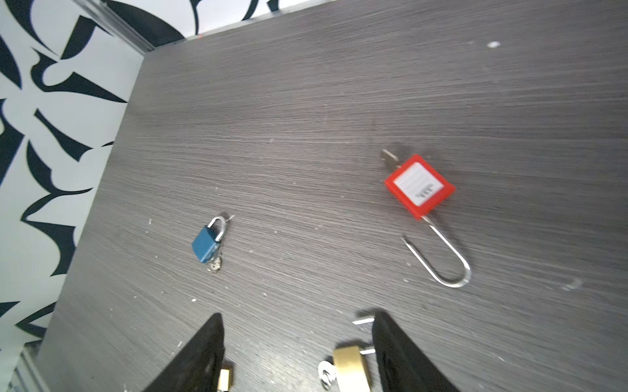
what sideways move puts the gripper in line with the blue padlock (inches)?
5.1 inches to the left
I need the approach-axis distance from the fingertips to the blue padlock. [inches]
About 7.5 inches
